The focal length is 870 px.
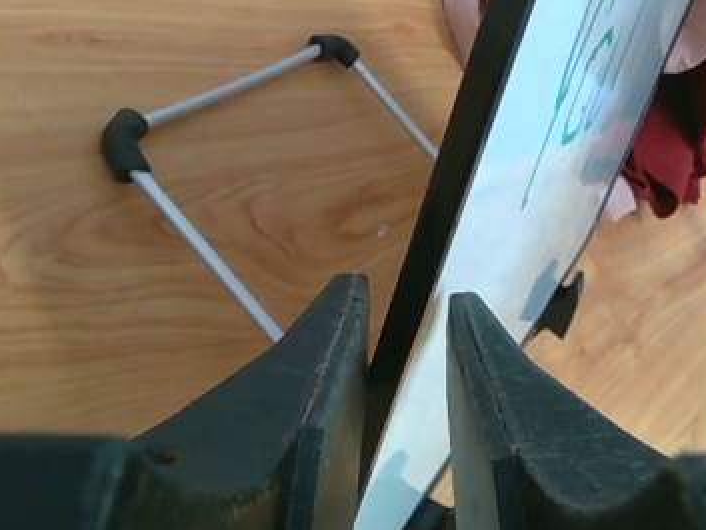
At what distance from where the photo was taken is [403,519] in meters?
0.224

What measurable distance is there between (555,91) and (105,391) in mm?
145

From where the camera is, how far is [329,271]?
0.320 meters

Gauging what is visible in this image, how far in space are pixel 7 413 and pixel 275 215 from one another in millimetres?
124

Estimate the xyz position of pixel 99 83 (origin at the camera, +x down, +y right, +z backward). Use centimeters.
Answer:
(-5.9, -8.1, -27.8)

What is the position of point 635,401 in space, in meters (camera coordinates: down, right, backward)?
(0.071, 0.149, -0.452)

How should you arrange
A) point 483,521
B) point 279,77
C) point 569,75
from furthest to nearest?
1. point 279,77
2. point 569,75
3. point 483,521

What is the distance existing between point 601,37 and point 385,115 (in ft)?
0.756

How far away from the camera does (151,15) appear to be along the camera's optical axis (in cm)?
30.8

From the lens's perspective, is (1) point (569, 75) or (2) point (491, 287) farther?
(2) point (491, 287)

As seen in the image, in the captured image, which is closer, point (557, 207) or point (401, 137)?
point (557, 207)

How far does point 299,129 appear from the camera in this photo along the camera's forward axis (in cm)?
34.4

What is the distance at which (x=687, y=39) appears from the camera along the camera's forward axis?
46.9 centimetres

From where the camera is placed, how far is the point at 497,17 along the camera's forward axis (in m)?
0.110

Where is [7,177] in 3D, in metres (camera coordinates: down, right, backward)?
(-0.024, -0.093, -0.239)

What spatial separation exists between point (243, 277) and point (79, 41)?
92 millimetres

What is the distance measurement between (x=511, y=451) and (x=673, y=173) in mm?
549

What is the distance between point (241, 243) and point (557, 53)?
0.173 meters

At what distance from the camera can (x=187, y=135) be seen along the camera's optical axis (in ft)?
0.973

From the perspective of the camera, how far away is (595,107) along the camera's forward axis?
0.207m

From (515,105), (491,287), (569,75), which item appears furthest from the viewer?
(491,287)

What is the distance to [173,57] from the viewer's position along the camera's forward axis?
30.8 cm

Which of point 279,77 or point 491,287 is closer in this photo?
point 491,287
